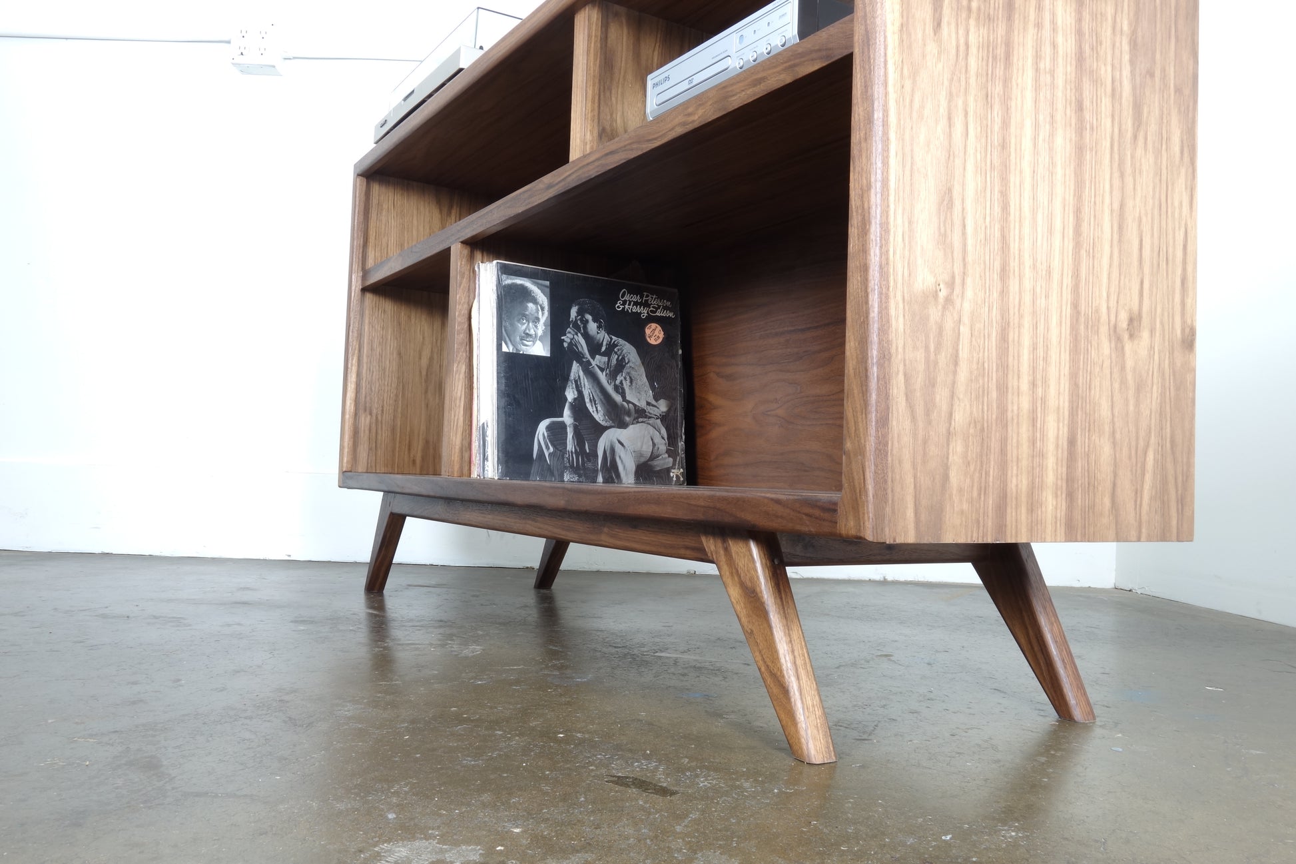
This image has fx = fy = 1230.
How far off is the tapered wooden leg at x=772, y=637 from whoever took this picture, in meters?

I'd say 1.07 m.

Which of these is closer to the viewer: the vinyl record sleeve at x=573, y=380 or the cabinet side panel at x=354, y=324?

Pretty sure it's the vinyl record sleeve.

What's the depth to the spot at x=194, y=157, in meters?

2.61 m, roughly.

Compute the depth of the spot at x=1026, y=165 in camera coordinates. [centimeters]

The spot at x=1026, y=165 sits about 105 cm away.

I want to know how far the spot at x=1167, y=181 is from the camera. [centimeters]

Somewhere near 114 cm.

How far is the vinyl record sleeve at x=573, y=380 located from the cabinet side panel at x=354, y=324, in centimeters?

It comes to 51 cm.

